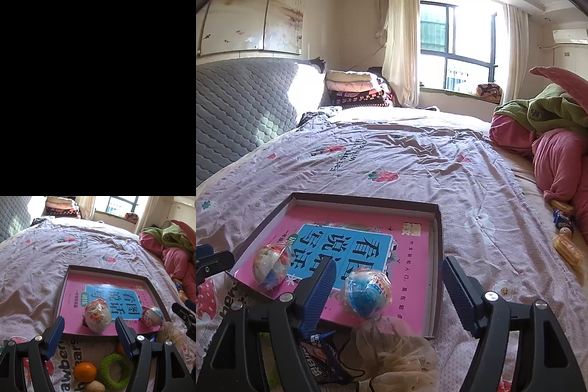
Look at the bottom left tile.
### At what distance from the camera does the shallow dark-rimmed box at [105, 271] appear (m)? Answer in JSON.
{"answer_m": 0.341}

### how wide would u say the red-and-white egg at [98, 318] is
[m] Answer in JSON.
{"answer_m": 0.051}

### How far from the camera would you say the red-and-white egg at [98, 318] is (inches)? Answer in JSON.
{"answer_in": 6.8}

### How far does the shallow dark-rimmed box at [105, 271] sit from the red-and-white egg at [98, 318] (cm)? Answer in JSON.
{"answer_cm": 20.8}

